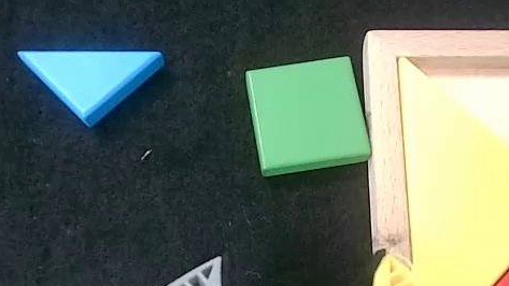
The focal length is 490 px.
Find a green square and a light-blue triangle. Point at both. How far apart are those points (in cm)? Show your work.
Green square: at (308, 115), depth ~ 15.5 cm
Light-blue triangle: at (94, 76), depth ~ 15.9 cm
Gap in the image plane ~ 7.0 cm
Depth gap = 15.9 - 15.5 = 0.4 cm
Distance = sqrt(gap in the image plane**2 + depth gap**2) = sqrt(7.0**2 + 0.4**2) = 7.0 cm
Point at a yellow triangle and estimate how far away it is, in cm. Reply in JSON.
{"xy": [469, 192], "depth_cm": 15.3}
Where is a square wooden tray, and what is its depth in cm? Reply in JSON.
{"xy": [383, 160], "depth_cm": 15.4}
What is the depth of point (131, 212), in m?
0.156
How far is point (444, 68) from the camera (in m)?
0.166
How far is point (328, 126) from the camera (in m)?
0.155
